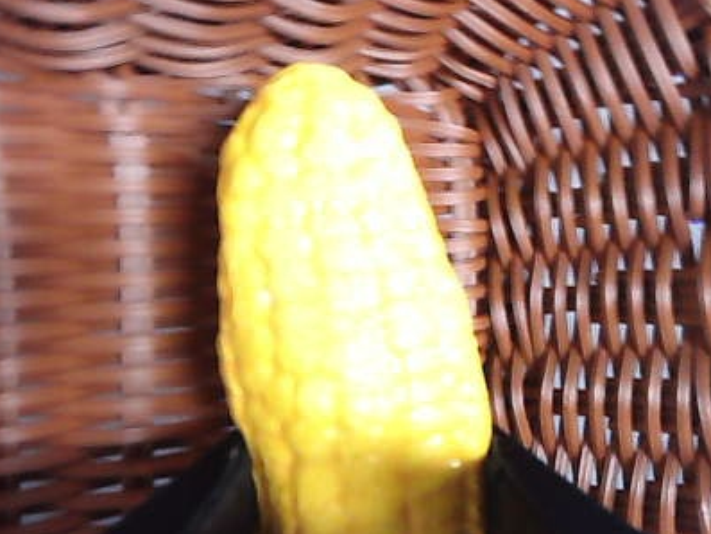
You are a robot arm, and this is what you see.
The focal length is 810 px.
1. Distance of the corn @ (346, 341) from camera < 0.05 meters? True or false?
False.
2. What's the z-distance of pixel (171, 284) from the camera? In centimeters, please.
About 16.0 centimeters.
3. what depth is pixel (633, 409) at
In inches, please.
About 6.6 inches.
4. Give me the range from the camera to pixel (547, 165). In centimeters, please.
About 17.8 centimeters.
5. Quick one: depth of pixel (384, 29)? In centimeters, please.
About 16.0 centimeters.
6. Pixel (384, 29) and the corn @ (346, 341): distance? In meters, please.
About 0.072 meters.
